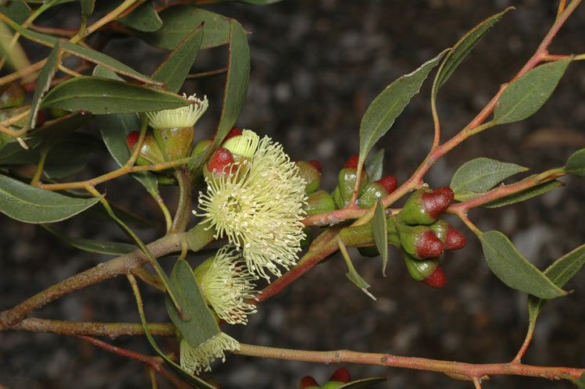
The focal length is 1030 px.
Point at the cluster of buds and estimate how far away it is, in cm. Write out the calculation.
Pixel: (427, 234)
Edge pixels: (427, 187), (427, 284)
Apparent size = 284 - 187 = 97 px
Real size: about 2.5 cm
Depth = focal length * real size / apparent size = 1030 * 2.5 / 97 = 26.5 cm
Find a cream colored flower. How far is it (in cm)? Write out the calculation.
Pixel: (258, 206)
Edge pixels: (247, 130), (269, 280)
Apparent size = sqrt((269 - 247)^2 + (280 - 130)^2) = 152 px
Real size: about 4.1 cm
Depth = focal length * real size / apparent size = 1030 * 4.1 / 152 = 27.8 cm
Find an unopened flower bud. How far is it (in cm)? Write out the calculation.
Pixel: (426, 206)
Edge pixels: (397, 220), (452, 191)
Apparent size = sqrt((452 - 397)^2 + (220 - 191)^2) = 62 px
Real size: about 1.6 cm
Depth = focal length * real size / apparent size = 1030 * 1.6 / 62 = 26.6 cm
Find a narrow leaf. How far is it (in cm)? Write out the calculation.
Pixel: (109, 96)
Edge pixels: (47, 94), (190, 102)
Apparent size = sqrt((190 - 47)^2 + (102 - 94)^2) = 143 px
Real size: about 3.6 cm
Depth = focal length * real size / apparent size = 1030 * 3.6 / 143 = 25.9 cm
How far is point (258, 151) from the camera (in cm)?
28.0
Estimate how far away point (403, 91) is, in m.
0.28
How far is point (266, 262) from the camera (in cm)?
28.5
